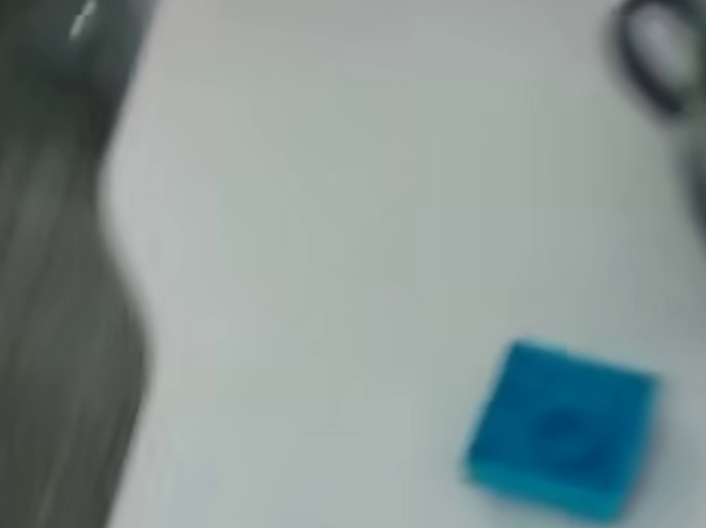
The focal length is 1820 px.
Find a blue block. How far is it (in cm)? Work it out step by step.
Location: (559, 442)
Endpoints: (487, 407), (643, 454)
Apparent size = √((643 − 487)² + (454 − 407)²) = 163 px
Actual size ≈ 3.3 cm
Depth = focal length × actual size / apparent size = 1820 × 3.3 / 163 = 36.8 cm
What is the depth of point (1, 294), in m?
1.259
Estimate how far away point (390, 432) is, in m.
0.379
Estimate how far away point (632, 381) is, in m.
0.367
